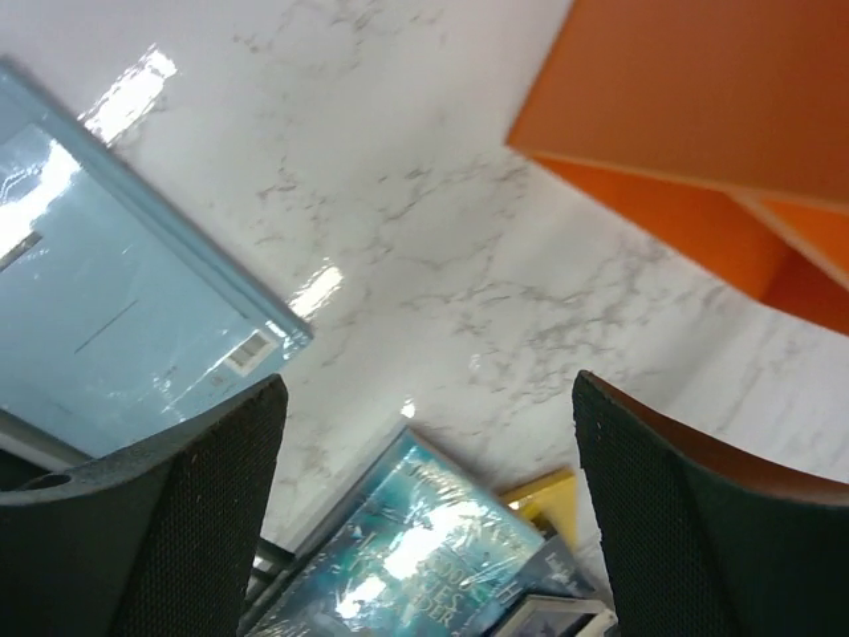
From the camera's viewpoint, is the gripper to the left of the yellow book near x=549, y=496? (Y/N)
Y.
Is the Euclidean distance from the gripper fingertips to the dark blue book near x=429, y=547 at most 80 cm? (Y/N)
Y.
